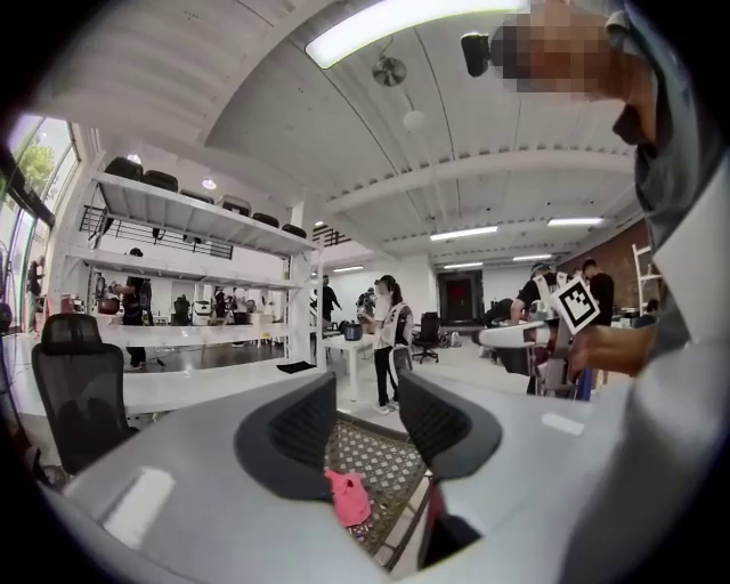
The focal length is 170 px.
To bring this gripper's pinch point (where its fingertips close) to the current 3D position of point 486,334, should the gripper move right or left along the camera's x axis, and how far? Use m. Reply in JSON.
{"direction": "right", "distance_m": 0.169}

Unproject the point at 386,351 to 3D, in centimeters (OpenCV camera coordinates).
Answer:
(18.4, 63.1, 171.5)

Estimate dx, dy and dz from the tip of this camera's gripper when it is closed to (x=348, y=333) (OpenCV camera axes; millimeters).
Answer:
(-280, 534, 2203)

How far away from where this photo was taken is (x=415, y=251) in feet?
16.61

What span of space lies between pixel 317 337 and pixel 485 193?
310.4cm

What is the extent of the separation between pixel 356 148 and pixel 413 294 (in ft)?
13.65

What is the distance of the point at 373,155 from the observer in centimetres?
166.9

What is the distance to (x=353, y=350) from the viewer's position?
2075mm

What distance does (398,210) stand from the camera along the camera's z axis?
288.0cm

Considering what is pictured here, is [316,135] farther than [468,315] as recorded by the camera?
No

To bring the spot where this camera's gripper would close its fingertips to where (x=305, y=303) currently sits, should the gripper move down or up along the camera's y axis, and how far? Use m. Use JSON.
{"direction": "down", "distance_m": 0.108}

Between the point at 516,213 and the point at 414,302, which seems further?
the point at 414,302

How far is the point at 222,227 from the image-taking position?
3.630 feet

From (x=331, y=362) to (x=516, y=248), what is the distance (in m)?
6.09

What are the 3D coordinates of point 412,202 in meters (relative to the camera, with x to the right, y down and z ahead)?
(0.721, -1.452, 2.587)

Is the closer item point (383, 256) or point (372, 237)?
point (372, 237)

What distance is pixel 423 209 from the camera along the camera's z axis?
9.237 ft

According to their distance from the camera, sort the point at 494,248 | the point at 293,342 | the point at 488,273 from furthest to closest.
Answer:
the point at 488,273 → the point at 494,248 → the point at 293,342

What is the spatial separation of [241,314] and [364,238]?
3.34 m

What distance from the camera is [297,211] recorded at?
2.15 meters

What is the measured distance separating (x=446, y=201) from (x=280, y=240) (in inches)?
100.48

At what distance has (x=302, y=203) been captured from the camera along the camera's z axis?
2.11 metres

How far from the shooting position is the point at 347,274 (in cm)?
587.4

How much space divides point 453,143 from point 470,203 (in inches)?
54.00

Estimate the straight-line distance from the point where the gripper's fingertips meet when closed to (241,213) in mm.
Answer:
1660

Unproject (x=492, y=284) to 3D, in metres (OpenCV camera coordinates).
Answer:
(4.225, -0.220, 5.130)

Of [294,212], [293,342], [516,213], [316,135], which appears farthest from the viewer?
[516,213]
